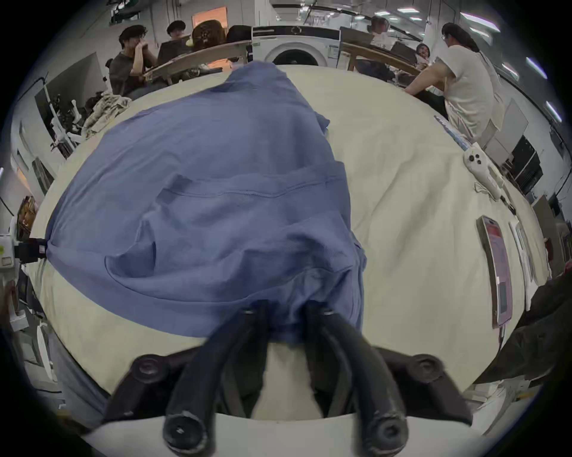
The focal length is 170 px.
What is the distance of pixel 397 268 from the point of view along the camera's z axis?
11.7 cm

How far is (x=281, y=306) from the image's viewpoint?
10.1cm

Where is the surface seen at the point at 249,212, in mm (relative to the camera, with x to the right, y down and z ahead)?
(-27, -12, 125)

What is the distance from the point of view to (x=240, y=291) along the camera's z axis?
108 mm

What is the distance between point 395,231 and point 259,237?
0.117 m

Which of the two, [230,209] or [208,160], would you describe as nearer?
[230,209]

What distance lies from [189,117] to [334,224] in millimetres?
298

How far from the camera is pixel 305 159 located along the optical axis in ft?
0.496

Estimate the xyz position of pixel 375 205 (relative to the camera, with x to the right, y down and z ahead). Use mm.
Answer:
(85, -22, 145)

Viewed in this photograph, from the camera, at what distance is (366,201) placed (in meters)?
0.147

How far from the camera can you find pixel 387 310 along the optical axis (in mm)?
102

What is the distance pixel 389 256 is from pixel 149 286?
0.195m

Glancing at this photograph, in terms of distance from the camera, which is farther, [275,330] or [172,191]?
[172,191]

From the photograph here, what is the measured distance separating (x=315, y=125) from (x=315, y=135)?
0.073 feet

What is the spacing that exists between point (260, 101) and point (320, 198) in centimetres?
21.6

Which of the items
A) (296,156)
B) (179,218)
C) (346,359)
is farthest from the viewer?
(296,156)

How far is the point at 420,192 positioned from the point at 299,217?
15.5 cm

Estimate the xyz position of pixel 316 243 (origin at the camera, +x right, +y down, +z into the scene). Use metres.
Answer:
(0.019, 0.009, 0.105)

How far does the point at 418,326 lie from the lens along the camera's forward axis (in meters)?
0.093

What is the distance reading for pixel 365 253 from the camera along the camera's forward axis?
4.88 inches

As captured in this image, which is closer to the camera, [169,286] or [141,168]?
[169,286]

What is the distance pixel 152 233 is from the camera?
4.47 inches

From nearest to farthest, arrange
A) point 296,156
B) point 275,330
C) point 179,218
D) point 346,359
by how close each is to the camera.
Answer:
point 346,359
point 275,330
point 179,218
point 296,156
